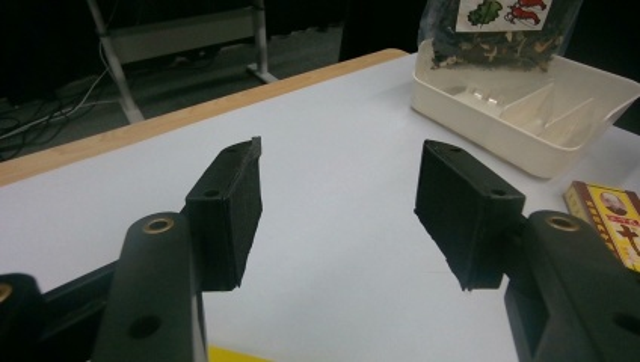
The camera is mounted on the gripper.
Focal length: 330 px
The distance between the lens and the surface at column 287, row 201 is 33.7 cm.
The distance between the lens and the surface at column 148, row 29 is 151.9 cm.
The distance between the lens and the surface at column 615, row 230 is 30.1 cm.
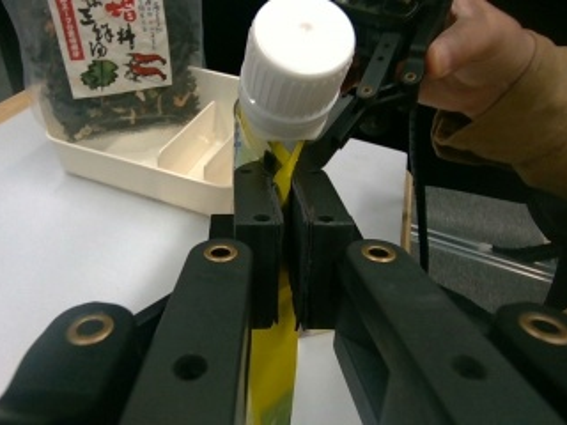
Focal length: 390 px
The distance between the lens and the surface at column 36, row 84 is 34.6 cm.
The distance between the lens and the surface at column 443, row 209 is 159.6 cm.
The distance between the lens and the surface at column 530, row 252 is 139.6 cm.
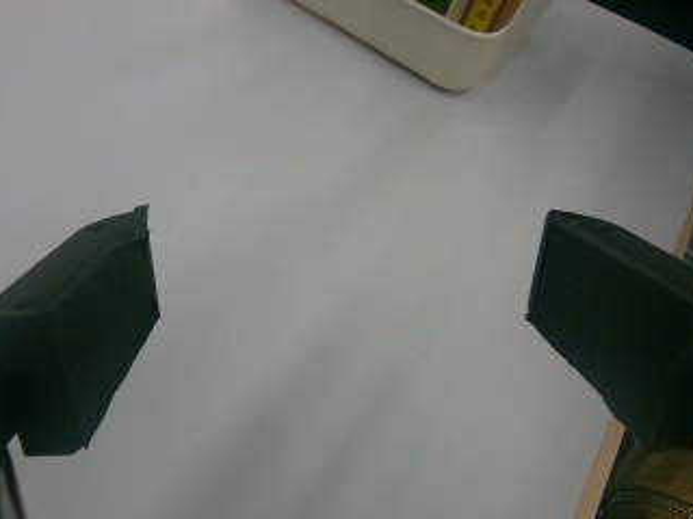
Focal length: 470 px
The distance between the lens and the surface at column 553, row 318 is 9.7 cm.
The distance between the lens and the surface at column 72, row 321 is 6.6 cm.
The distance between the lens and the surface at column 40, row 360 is 6.3 cm.
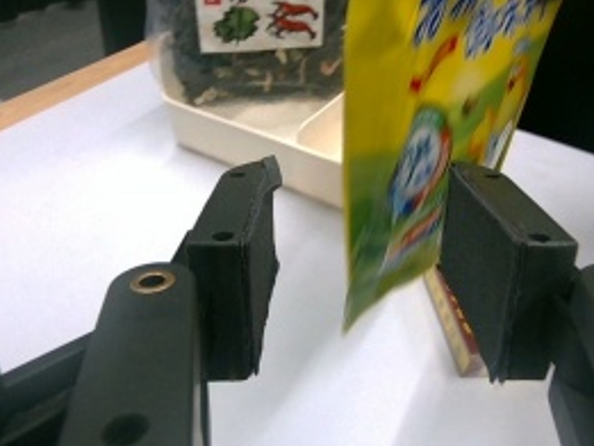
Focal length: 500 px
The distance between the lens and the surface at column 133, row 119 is 48.4 cm.
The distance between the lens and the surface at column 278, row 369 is 28.7 cm.
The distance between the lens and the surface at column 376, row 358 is 29.6 cm.
